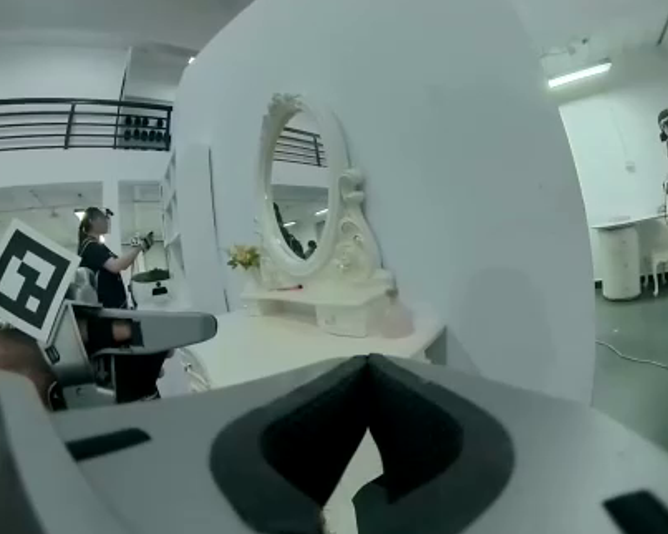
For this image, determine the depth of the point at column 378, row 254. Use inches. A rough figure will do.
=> It's roughly 26 inches from the lens.
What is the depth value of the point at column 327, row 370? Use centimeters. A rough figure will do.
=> Close to 10 centimeters.
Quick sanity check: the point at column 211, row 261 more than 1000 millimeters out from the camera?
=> yes
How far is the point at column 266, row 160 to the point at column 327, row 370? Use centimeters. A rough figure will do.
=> roughly 108 centimeters
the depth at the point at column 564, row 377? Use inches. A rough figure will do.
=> Approximately 14 inches.
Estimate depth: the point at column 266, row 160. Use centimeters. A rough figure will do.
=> Maybe 102 centimeters.
